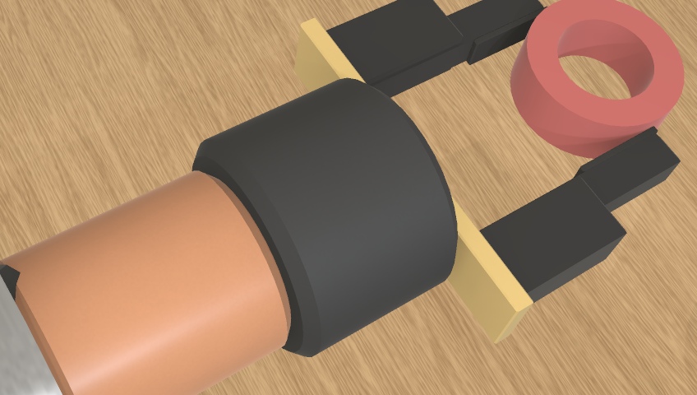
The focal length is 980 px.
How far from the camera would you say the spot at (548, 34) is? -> 315mm.
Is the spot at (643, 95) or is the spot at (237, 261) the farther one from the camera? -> The spot at (643, 95).
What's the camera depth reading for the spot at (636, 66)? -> 326mm.
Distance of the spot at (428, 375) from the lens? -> 1337mm.
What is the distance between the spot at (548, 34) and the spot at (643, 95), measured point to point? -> 35mm.
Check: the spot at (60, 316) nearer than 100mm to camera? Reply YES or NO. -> NO.
